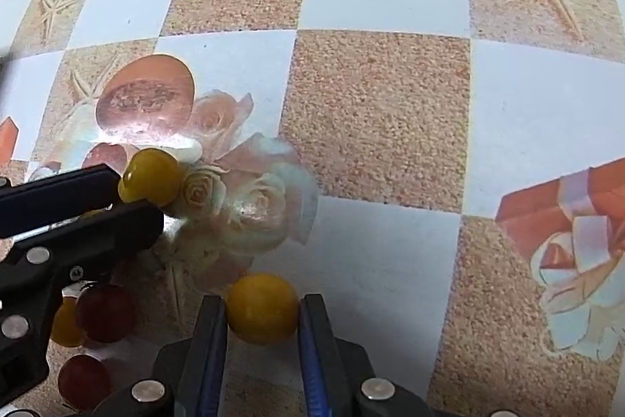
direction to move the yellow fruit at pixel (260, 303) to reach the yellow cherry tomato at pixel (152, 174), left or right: left
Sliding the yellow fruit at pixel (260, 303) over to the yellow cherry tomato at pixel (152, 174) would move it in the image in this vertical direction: up.
